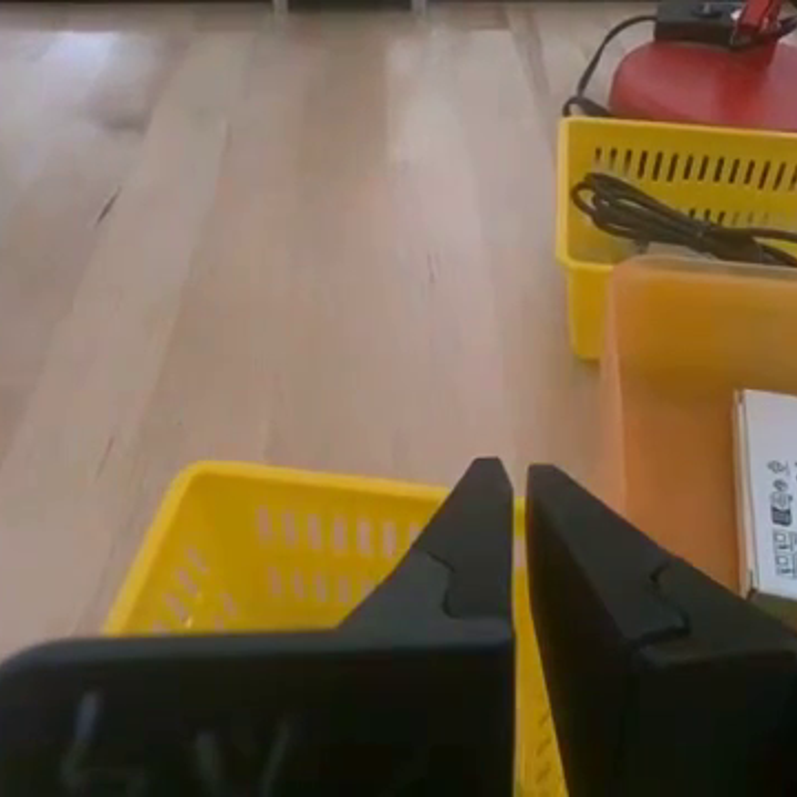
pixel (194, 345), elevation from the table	0.000 meters
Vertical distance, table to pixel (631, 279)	0.056 meters
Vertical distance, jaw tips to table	0.118 meters
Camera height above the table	0.211 meters
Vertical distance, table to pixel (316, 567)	0.025 meters
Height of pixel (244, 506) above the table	0.045 meters
